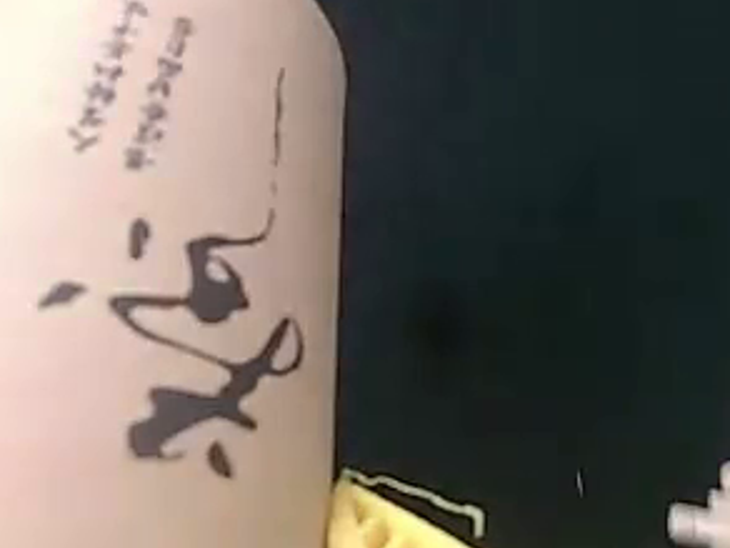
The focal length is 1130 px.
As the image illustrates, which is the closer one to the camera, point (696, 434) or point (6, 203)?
point (6, 203)

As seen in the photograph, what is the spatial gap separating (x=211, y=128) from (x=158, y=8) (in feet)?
0.059

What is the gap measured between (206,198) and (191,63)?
20mm

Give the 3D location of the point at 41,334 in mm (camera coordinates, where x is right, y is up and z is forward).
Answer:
(-28, -5, 99)

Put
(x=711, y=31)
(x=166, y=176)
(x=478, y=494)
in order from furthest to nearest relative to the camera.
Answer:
1. (x=711, y=31)
2. (x=478, y=494)
3. (x=166, y=176)

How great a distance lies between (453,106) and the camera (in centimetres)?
26.9

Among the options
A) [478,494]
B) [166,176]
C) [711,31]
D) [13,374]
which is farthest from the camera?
[711,31]

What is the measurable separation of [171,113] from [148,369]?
3.4cm

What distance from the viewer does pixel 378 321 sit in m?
0.247

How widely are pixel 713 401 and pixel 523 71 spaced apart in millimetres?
90

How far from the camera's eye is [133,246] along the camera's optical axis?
0.359ft

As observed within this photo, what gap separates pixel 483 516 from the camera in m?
0.229

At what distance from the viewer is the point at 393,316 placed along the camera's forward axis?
0.811ft

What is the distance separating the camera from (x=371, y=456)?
23.5 centimetres

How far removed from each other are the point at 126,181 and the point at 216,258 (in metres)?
0.012

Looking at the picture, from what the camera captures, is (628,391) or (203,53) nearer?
(203,53)

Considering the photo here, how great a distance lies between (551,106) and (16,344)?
0.192 m

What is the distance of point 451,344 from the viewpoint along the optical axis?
0.802 ft

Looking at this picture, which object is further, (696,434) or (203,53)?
(696,434)

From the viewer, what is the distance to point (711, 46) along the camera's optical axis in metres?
0.276

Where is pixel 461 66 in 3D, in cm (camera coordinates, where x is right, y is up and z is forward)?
(2.3, 5.0, 27.4)

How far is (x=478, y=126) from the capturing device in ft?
0.876

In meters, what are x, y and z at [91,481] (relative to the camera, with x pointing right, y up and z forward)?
(-0.022, -0.017, 0.093)
